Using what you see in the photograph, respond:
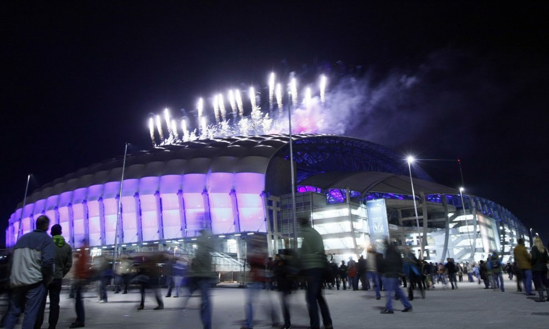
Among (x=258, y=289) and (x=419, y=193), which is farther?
(x=419, y=193)

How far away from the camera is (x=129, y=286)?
26453 mm

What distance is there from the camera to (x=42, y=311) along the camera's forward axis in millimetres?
7047

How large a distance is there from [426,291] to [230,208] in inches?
1080

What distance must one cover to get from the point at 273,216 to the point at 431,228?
1103 inches

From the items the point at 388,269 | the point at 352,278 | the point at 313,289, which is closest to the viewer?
the point at 313,289

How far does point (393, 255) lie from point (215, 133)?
207 ft

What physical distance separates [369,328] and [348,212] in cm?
3617

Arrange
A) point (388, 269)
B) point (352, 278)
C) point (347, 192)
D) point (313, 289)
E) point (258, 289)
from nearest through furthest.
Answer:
point (313, 289) → point (258, 289) → point (388, 269) → point (352, 278) → point (347, 192)

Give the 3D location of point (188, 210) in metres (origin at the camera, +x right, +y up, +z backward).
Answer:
(-9.89, -5.31, -44.41)

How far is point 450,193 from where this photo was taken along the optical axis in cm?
5094

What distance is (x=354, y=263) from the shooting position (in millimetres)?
22203

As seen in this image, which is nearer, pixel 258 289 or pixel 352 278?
pixel 258 289

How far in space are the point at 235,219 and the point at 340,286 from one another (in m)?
17.7

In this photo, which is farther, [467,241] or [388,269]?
[467,241]

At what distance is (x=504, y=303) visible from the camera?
1059cm

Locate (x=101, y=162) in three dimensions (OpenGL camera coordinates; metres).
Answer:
(-25.45, 0.25, -56.69)

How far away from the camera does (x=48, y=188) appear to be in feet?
189

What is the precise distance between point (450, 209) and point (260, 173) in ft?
101

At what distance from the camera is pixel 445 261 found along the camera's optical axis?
5219 centimetres

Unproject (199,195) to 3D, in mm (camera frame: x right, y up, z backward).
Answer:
(-8558, -3500, -44156)

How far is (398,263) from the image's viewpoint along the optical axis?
9.88 meters

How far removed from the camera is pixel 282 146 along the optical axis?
47.1 meters
